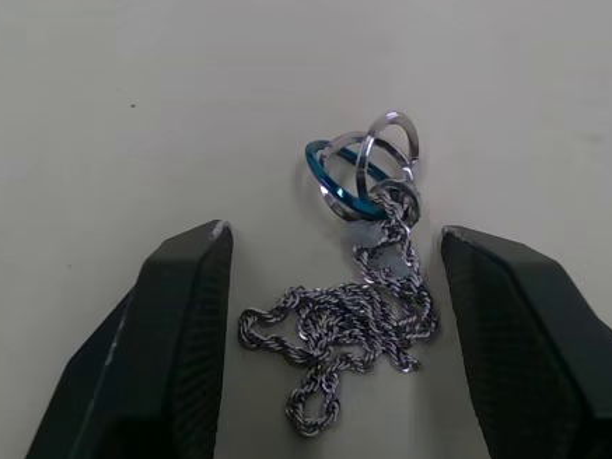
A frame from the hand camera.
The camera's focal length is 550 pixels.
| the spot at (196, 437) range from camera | 70 mm |
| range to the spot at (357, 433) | 91 mm |
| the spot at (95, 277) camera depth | 97 mm |
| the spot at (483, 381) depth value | 82 mm |
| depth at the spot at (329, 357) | 95 mm |
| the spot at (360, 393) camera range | 93 mm |
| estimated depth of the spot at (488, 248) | 83 mm |
